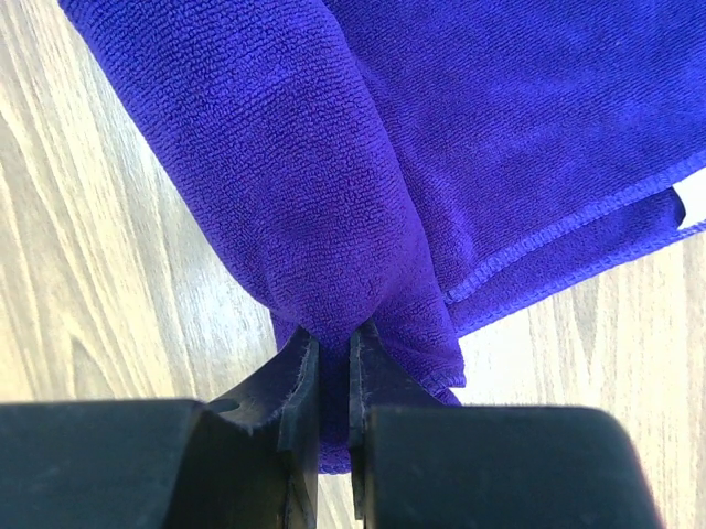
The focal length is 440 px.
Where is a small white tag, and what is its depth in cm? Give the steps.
Location: (690, 190)
Opposite edges: (689, 176), (689, 227)
Size in the image = 227 - 176 = 51 px
Actual size ≈ 1.9 cm
Depth = focal length · actual size / size in the image = 440 · 1.9 / 51 = 16.4 cm
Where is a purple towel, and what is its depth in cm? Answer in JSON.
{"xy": [417, 165], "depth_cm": 15.6}
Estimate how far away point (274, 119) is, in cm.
11.1
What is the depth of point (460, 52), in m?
0.151
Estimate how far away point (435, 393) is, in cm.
14.6
